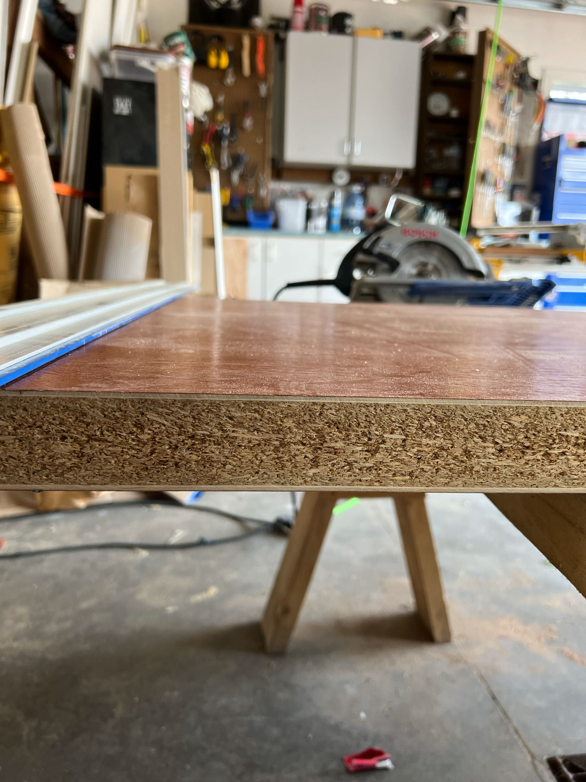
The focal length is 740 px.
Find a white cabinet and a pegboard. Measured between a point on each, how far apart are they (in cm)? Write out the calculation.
White cabinet: at (351, 101), depth ≈ 422.9 cm
Pegboard: at (237, 107), depth ≈ 418.3 cm
Offset in the image plane ≈ 64.7 cm
Depth offset = 422.9 - 418.3 = 4.6 cm
Total distance = √(offset in the image plane² + depth offset²) = √(64.7² + 4.6²) = 64.9 cm
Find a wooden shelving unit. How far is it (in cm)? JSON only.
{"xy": [445, 131], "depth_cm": 451.0}
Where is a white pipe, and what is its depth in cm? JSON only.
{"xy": [217, 234], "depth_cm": 317.7}
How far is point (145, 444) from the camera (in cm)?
130.5
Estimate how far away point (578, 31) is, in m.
4.686
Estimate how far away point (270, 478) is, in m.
1.316
